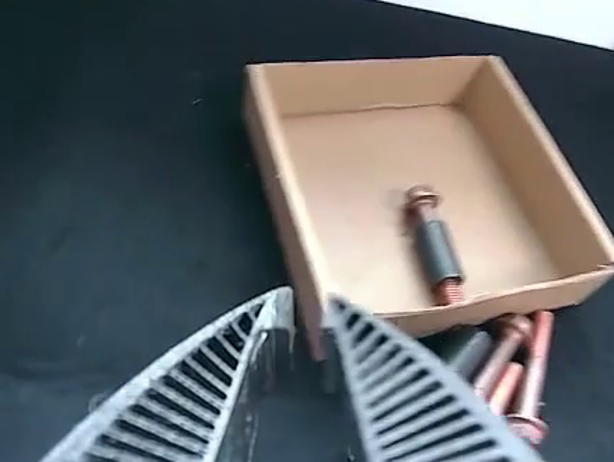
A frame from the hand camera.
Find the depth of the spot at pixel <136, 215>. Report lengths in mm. Its depth is about 295 mm.
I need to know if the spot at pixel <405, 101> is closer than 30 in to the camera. Yes
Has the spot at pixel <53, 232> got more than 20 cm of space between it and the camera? Yes
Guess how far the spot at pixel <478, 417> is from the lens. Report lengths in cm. The camera is 9.0 cm from the spot at pixel <478, 417>.
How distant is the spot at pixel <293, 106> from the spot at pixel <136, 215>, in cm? Around 10.4 cm, point to point.
